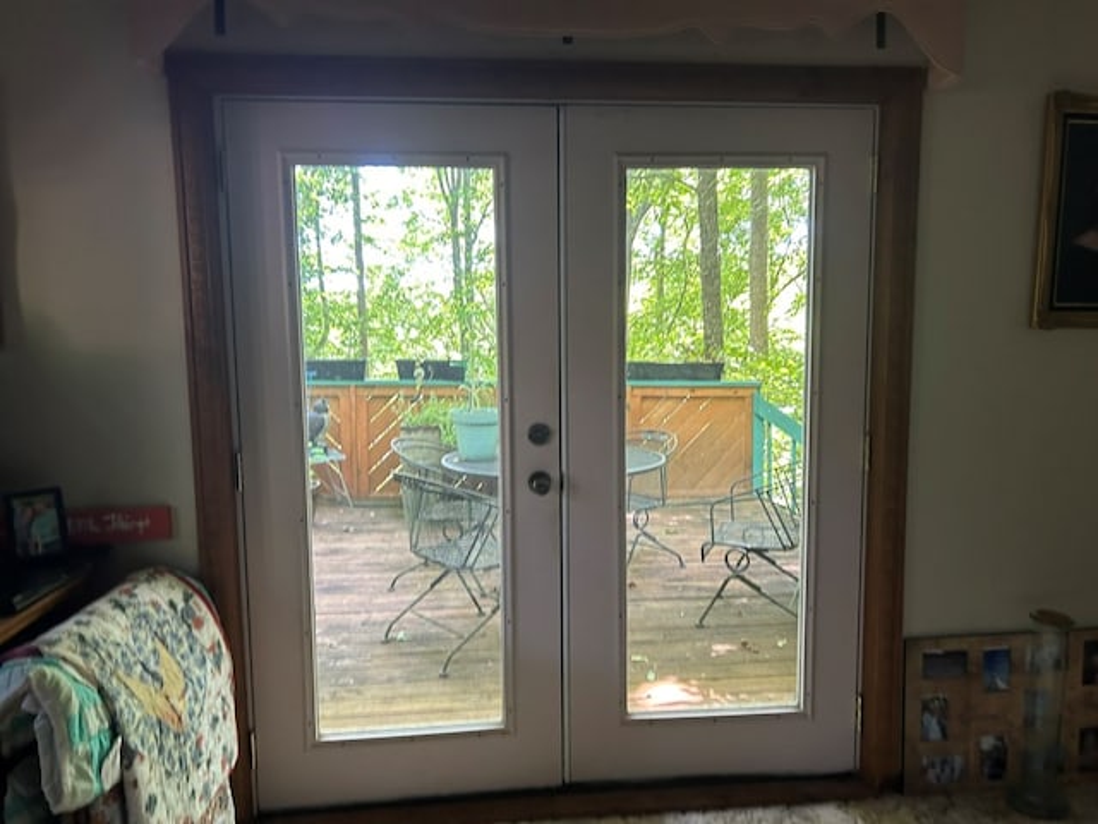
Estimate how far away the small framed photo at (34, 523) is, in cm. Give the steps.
Opposite edges: (34, 489), (34, 558)
True size ≈ 15.1 cm
Size in the image = 558 - 489 = 69 px
Focal length ≈ 760 px
Depth = focal length * true size / size in the image = 760 * 15.1 / 69 = 166.3 cm
